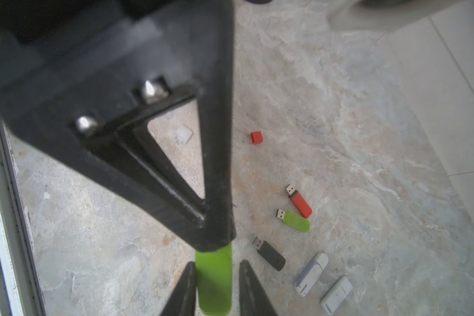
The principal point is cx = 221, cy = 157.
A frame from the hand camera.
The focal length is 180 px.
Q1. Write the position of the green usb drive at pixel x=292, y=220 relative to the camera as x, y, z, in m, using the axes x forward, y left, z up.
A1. (0.269, -0.114, -0.074)

